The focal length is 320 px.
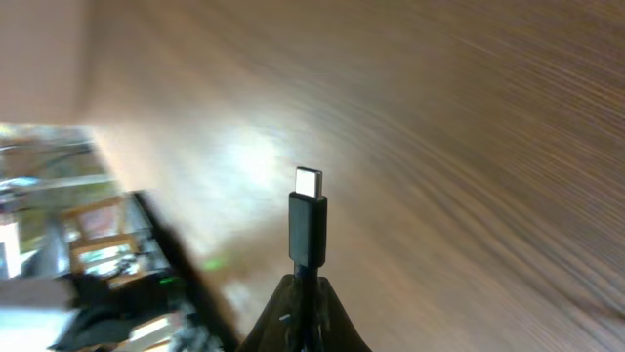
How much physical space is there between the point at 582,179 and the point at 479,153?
54 millimetres

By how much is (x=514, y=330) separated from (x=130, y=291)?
0.43m

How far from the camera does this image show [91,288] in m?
0.39

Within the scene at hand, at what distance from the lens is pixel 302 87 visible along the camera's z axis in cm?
29.6

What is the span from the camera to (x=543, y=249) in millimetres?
189

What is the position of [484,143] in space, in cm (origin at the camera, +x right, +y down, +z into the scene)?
(11.3, -2.0, 20.3)

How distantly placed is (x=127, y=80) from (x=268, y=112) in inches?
14.32

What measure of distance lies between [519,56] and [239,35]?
0.27m

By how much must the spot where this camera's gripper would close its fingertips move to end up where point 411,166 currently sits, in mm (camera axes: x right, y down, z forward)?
(76, -41, 142)

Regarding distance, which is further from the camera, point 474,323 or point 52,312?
point 52,312

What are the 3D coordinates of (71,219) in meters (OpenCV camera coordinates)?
(-1.263, 0.236, 1.667)

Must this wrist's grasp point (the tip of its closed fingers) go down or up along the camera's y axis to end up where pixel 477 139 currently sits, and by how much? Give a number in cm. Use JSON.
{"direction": "up", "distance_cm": 5.8}

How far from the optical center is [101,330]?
1.235 ft

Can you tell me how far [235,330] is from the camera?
41.6cm

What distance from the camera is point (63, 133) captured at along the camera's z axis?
2025 mm

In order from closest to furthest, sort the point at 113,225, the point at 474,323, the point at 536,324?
the point at 536,324, the point at 474,323, the point at 113,225

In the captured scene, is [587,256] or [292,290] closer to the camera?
[292,290]

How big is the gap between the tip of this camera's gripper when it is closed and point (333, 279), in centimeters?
21.3

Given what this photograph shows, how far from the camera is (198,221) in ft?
1.46

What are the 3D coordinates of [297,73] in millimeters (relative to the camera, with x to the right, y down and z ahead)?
(-12, -95, 298)

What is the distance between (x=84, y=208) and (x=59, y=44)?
1461 mm

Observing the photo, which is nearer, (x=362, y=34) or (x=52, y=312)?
(x=362, y=34)

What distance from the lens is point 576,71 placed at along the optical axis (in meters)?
0.17

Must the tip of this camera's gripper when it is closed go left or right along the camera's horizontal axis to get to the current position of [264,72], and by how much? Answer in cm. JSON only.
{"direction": "left", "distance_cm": 4.7}

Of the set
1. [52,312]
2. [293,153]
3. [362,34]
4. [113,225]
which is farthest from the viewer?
[113,225]

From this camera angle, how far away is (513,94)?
0.19 m

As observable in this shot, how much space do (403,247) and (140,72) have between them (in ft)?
1.61
